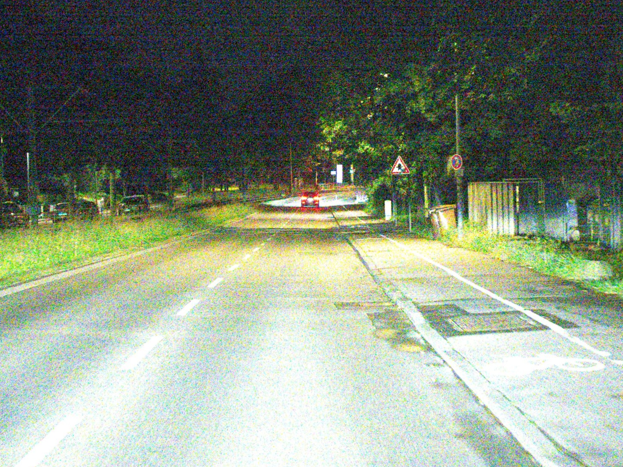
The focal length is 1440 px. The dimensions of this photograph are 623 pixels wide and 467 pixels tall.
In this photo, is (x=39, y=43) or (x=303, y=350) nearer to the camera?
(x=303, y=350)

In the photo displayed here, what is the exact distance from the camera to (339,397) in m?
11.1

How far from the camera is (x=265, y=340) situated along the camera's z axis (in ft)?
51.1

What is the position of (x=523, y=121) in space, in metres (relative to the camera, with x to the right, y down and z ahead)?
(8.11, -4.26, 55.11)

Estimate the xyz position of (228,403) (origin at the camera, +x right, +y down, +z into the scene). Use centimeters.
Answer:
(-62, 126, 1074)

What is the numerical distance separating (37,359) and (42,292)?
8933 millimetres

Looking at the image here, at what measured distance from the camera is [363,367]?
13.3 meters

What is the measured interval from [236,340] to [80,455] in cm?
724

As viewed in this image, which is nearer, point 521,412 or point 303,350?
point 521,412

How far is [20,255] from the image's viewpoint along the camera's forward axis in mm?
26330

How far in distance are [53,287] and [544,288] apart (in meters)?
7.90

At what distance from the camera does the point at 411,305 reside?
20.4m

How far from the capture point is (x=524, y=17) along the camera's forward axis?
26.1 m

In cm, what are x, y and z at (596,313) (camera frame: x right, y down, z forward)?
(342, 95, 1733)

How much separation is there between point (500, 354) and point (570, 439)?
4927mm

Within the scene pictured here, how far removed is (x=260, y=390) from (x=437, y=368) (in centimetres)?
231

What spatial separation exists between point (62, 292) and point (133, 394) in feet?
38.1

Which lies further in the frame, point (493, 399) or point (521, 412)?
point (493, 399)

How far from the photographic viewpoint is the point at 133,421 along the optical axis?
32.5 ft

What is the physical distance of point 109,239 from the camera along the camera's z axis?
37.4 metres

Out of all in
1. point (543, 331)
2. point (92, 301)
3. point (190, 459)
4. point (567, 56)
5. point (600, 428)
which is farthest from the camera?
point (567, 56)

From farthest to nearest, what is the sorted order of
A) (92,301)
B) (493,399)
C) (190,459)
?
(92,301)
(493,399)
(190,459)

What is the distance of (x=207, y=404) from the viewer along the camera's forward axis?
35.2 ft
